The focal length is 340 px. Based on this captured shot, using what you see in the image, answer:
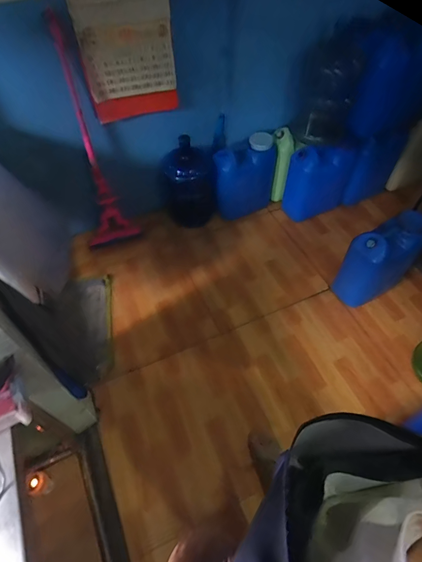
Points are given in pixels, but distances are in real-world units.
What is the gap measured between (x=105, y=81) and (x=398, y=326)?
160.9 centimetres

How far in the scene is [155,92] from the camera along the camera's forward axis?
1396mm

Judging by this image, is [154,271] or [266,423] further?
[154,271]

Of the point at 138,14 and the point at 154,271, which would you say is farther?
the point at 154,271

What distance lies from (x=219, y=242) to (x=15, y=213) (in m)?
0.936

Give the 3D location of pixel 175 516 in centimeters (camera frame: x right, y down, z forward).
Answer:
(-11.7, 78.2, 111.0)

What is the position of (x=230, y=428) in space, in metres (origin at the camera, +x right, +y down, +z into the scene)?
(0.071, 0.546, 1.237)

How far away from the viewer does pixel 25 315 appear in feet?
2.535

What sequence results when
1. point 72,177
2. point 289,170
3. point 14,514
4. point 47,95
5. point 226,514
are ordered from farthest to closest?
point 289,170
point 72,177
point 47,95
point 226,514
point 14,514

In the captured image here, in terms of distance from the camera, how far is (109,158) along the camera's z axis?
1.672 m

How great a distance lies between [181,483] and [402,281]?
124.2 centimetres

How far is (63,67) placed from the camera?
1.226 metres

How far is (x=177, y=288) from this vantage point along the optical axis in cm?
162.9

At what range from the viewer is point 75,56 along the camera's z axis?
1.204 metres

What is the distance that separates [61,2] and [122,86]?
307 mm

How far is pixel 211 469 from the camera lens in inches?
46.61

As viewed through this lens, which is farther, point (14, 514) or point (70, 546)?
point (70, 546)

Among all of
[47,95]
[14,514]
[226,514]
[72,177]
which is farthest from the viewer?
[72,177]

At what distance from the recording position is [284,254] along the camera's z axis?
1.712 m

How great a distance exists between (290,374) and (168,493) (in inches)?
25.04

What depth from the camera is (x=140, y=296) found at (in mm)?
1612

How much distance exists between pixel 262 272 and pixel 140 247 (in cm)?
65.5

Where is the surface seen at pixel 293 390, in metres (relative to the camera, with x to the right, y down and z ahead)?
(0.337, 0.448, 1.374)
